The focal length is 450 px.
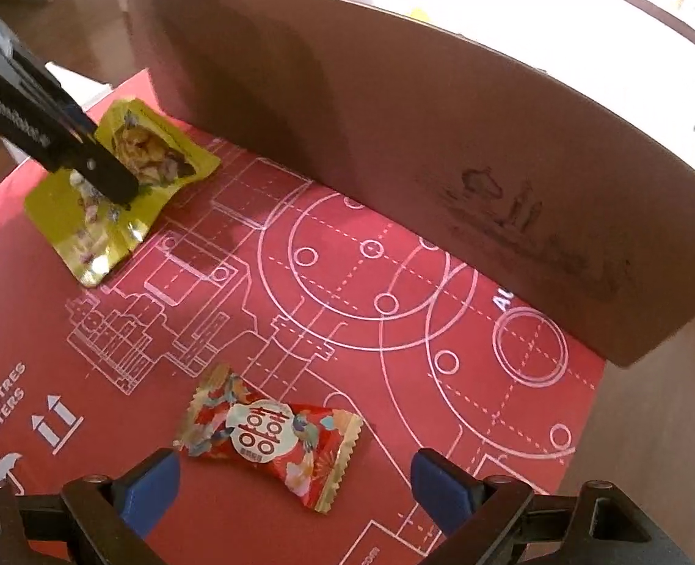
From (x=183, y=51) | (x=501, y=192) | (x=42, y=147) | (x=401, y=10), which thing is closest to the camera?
(x=42, y=147)

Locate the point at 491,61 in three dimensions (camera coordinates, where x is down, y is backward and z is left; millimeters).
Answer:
(-80, -145, -53)

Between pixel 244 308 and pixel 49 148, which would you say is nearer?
pixel 49 148

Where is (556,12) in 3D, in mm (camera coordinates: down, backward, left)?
(-226, -300, -176)

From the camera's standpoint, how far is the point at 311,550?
0.520 feet

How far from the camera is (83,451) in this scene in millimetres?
171

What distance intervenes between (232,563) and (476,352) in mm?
144

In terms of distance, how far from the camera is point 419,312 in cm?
22.1

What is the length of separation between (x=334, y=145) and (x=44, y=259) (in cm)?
18.0

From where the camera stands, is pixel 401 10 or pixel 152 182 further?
pixel 401 10

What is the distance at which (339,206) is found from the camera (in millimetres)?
255

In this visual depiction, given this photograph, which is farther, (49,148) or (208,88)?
(208,88)

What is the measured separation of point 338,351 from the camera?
207 mm

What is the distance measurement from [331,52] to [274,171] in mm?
99

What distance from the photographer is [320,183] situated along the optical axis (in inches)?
10.32

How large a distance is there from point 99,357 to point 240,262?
0.086 m

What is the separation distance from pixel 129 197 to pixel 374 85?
0.450 ft

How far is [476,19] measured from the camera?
35.0 cm

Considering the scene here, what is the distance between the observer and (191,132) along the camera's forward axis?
0.287 metres

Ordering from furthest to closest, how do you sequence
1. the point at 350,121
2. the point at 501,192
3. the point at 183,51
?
the point at 183,51
the point at 350,121
the point at 501,192

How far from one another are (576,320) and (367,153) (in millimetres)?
133

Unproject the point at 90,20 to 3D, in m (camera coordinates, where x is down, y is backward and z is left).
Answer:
(-1.370, -1.742, 1.199)

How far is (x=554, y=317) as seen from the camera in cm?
22.0
